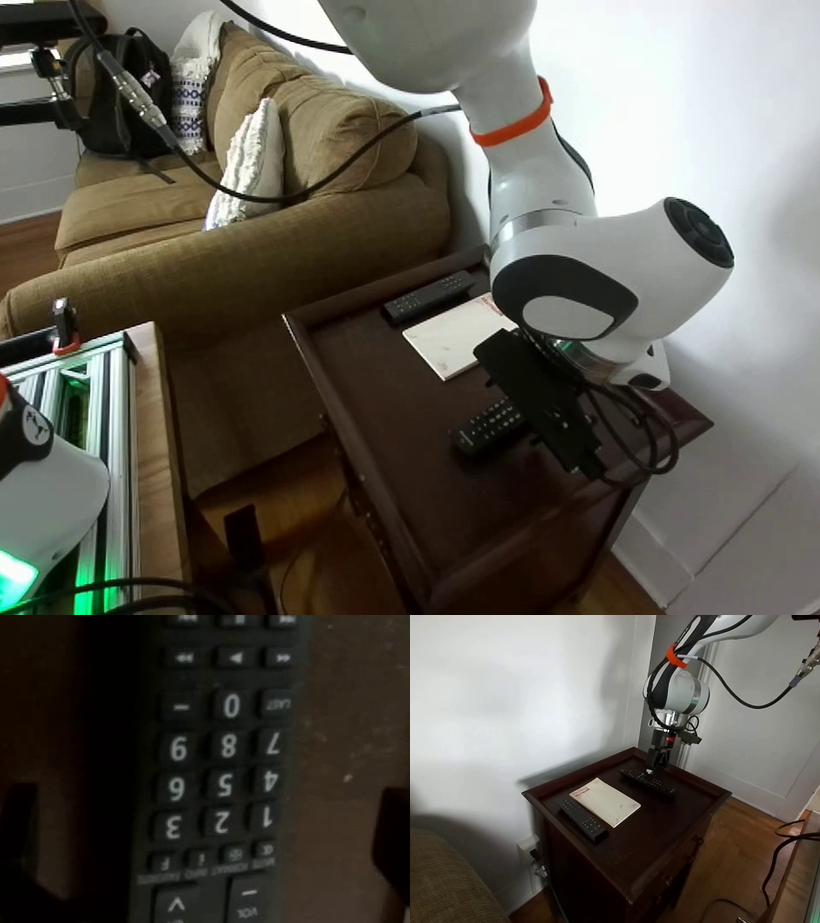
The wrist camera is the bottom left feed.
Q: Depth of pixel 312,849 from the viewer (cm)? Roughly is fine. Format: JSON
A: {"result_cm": 23}
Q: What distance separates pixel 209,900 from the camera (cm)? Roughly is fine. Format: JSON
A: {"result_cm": 18}
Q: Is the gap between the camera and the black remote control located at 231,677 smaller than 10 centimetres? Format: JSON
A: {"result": false}
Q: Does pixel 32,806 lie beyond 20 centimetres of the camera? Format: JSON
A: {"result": false}
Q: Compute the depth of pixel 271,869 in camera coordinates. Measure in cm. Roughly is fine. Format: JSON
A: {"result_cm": 19}
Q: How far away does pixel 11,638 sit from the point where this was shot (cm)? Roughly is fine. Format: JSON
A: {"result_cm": 16}
